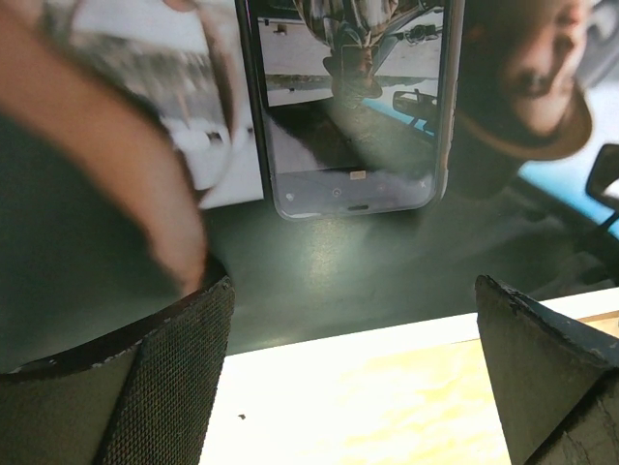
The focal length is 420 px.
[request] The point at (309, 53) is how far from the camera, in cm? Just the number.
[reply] 12.4
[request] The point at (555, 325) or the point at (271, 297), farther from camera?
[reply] point at (271, 297)
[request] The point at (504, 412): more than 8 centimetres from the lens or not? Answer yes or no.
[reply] Yes.
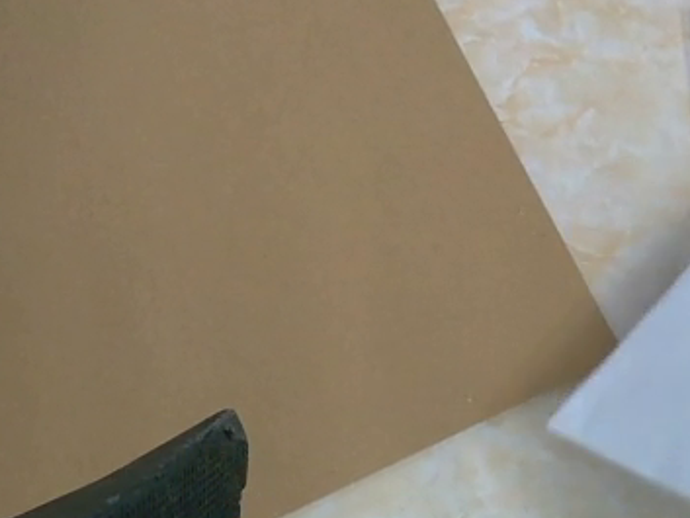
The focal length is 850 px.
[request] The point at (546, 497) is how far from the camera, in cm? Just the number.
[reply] 41.2
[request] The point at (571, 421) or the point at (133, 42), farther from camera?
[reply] point at (133, 42)
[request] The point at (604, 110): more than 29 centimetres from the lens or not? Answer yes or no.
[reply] Yes.
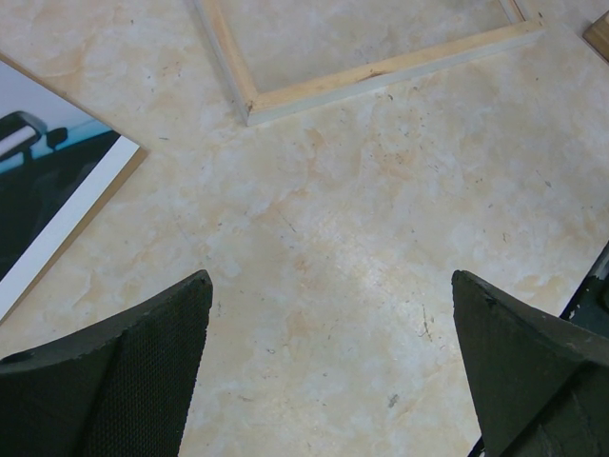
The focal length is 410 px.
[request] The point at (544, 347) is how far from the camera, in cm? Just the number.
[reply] 8.0
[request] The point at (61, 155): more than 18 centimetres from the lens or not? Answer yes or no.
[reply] Yes.
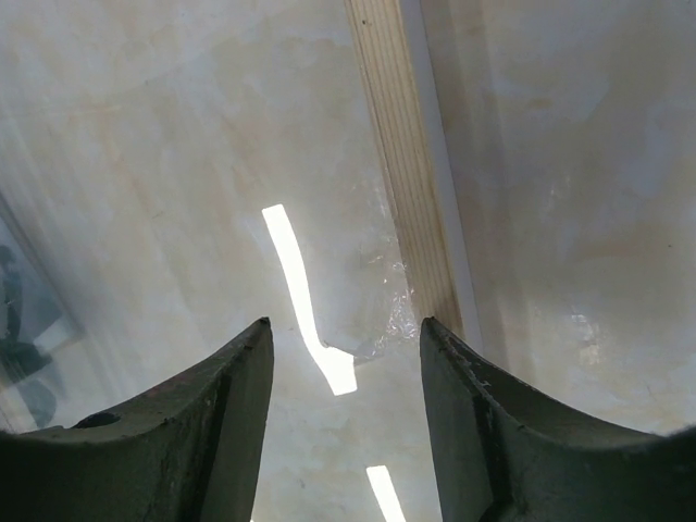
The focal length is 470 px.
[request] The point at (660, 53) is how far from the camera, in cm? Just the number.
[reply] 10.7
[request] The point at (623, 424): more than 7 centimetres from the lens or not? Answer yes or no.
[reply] Yes.
